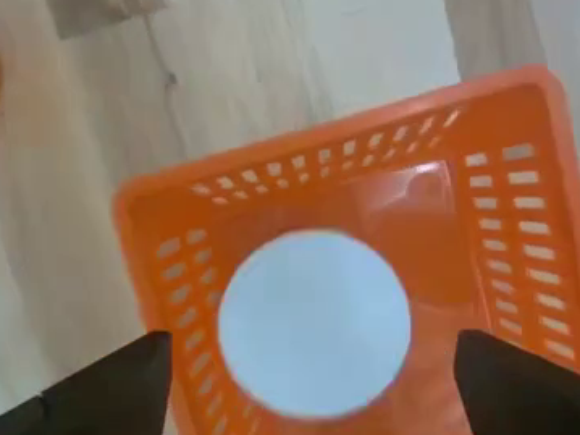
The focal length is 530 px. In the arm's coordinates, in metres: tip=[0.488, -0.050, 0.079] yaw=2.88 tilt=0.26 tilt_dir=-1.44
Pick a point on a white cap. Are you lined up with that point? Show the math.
White cap: pixel (315, 308)
Spot straight below the gripper: (316, 336)
Offset right in the picture ≈ 0.000 m
Offset up in the picture ≈ 0.006 m
Picture right, in the arm's axes = (cos(yaw), sin(yaw)) = (cos(2.88), sin(2.88)) = (-0.966, 0.259)
Picture up, in the arm's axes = (-sin(yaw), cos(yaw)) = (-0.259, -0.966)
Move = offset right · picture right + offset up · picture up = 0.000 · (-0.966, 0.259) + 0.006 · (-0.259, -0.966) = (-0.002, -0.006) m
Target = tip + move = (0.488, -0.050) + (-0.002, -0.006) = (0.486, -0.056) m
Distance to move = √((-0.002)² + (-0.006)²) = 0.006 m
Lined up (within 0.02 m)? 0.006 < 0.02, so yes
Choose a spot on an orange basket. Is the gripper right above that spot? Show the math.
Orange basket: pixel (437, 175)
Spot straight below the gripper: (316, 336)
Offset right in the picture ≈ 0.041 m
Offset up in the picture ≈ 0.038 m
Picture right, in the arm's axes = (cos(yaw), sin(yaw)) = (cos(2.88), sin(2.88)) = (-0.966, 0.259)
Picture up, in the arm's axes = (-sin(yaw), cos(yaw)) = (-0.259, -0.966)
Move = offset right · picture right + offset up · picture up = 0.041 · (-0.966, 0.259) + 0.038 · (-0.259, -0.966) = (-0.049, -0.026) m
Target = tip + move = (0.488, -0.050) + (-0.049, -0.026) = (0.439, -0.076) m
Distance to move = √((-0.049)² + (-0.026)²) = 0.055 m
Lined up (within 0.02 m)? 0.055 ≥ 0.02, so no
